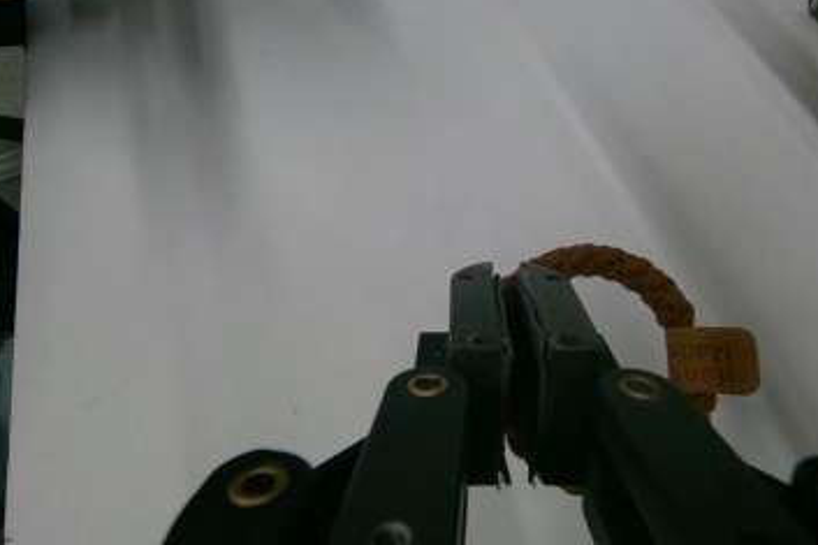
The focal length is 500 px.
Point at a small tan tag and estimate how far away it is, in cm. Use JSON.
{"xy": [712, 353], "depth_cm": 8.3}
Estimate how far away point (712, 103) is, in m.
0.181
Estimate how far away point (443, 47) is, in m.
0.215
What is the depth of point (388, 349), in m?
0.166
